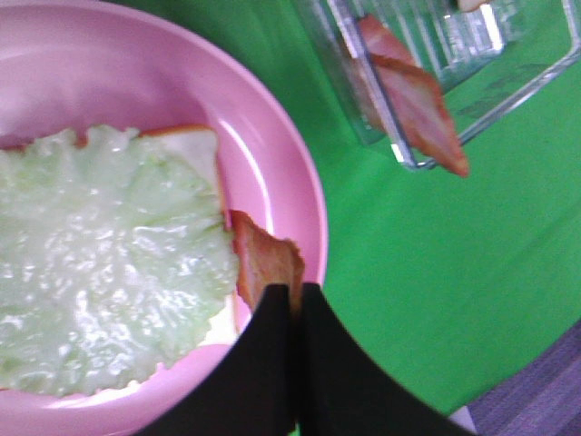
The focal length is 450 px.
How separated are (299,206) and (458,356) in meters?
0.191

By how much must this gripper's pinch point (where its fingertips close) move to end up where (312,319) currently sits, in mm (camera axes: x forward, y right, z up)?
(-25, 5, 6)

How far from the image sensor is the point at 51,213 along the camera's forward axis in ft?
0.559

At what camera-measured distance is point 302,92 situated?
23.8cm

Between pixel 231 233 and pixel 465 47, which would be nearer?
pixel 231 233

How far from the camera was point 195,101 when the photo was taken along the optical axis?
0.659 ft

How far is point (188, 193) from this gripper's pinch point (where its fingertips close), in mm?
90

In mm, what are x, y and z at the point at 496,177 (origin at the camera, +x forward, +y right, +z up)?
(307, 141, 14)

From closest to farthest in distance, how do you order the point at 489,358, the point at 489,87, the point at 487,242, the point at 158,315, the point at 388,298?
the point at 158,315 < the point at 489,87 < the point at 388,298 < the point at 487,242 < the point at 489,358

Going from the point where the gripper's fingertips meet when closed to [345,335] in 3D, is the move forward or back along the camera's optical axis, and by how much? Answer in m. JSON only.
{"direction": "back", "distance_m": 0.031}

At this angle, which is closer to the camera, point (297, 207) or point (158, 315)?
point (158, 315)

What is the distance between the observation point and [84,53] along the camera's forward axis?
18.1 cm

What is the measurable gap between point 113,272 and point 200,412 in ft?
0.441

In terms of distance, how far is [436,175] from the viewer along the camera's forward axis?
286 millimetres

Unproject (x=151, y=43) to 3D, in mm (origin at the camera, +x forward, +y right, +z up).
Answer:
(182, -55, 63)

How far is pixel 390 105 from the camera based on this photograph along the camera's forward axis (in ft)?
0.666

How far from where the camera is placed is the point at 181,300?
0.655 feet

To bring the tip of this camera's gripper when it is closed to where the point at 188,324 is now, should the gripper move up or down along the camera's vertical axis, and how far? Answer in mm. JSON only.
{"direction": "down", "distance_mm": 26}

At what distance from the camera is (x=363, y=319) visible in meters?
0.283

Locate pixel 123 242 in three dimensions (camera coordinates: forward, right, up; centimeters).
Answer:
(18.3, -6.7, -1.8)

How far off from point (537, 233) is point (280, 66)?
236 millimetres

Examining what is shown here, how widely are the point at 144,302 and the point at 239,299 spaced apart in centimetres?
4.5

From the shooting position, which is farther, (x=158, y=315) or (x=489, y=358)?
(x=489, y=358)

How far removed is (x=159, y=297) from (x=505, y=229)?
0.245 metres

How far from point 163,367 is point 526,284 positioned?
26.8 cm

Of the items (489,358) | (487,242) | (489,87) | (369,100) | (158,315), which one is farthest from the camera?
(489,358)

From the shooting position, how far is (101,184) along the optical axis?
0.578ft
